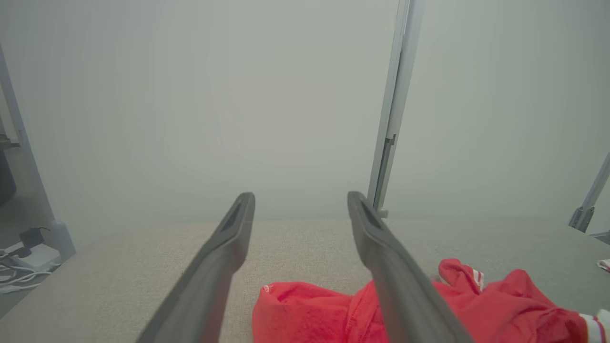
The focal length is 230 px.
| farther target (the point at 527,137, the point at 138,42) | point at 527,137 |
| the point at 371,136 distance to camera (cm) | 72.7 |
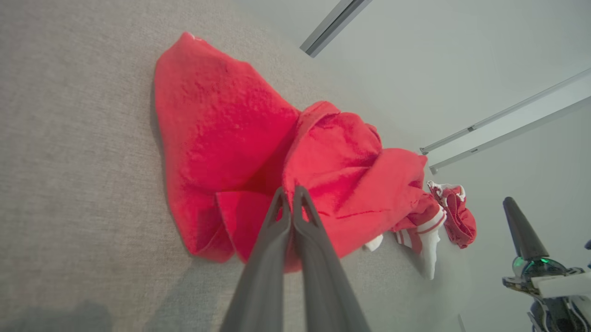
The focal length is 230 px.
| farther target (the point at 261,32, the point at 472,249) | point at 472,249 |
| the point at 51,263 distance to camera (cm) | 9.8 |
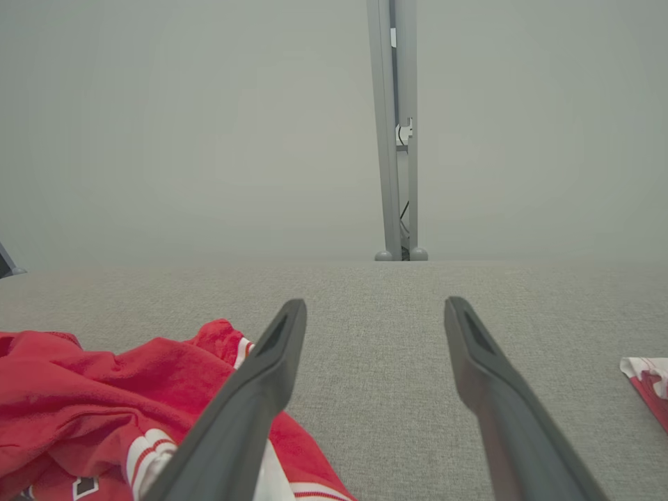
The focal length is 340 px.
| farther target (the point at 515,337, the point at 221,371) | point at 515,337 |
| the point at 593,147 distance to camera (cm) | 55.9 |
